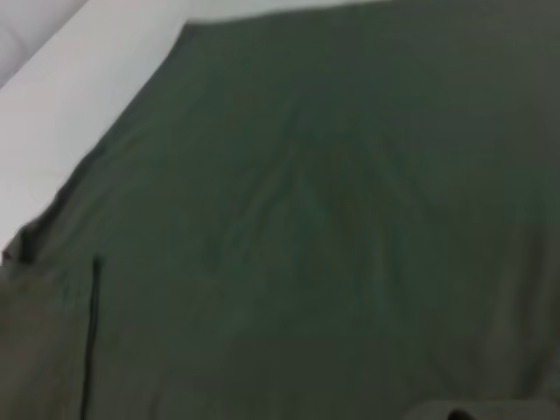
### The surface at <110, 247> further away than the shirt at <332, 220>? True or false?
true

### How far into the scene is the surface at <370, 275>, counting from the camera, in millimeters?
384mm

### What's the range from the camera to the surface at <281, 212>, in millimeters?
457mm

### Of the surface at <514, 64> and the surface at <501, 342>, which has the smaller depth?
the surface at <501, 342>

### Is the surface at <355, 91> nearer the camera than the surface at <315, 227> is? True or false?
false

